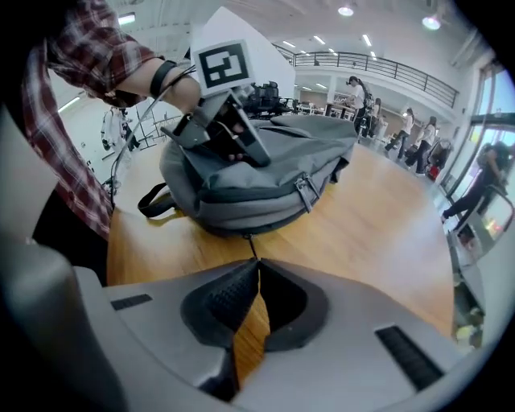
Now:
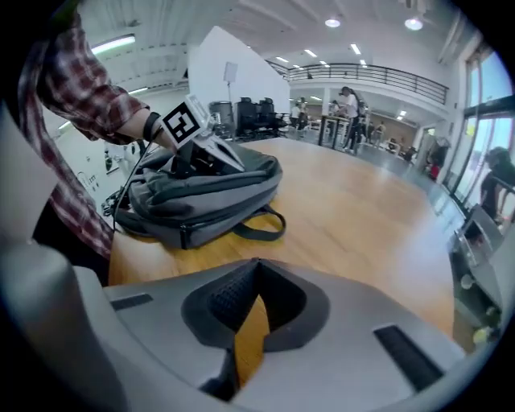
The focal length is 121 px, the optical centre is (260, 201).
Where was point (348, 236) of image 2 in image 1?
[368, 215]
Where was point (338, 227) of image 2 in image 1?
[358, 206]
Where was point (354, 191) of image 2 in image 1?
[367, 176]
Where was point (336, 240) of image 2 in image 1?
[359, 217]
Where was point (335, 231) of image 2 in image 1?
[357, 209]
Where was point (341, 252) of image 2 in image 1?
[365, 228]
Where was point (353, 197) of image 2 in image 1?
[367, 181]
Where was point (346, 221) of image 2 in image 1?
[364, 202]
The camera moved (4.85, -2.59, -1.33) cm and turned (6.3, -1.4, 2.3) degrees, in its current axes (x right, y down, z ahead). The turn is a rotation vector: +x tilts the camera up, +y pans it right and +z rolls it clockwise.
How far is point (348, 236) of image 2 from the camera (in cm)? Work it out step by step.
Match in image 1: (368, 215)
Lens distortion: too large to triangulate
Estimated depth ≈ 18.5 cm
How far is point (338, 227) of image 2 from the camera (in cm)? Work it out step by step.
Match in image 1: (358, 206)
Lens distortion: too large to triangulate
Estimated depth ≈ 20.3 cm
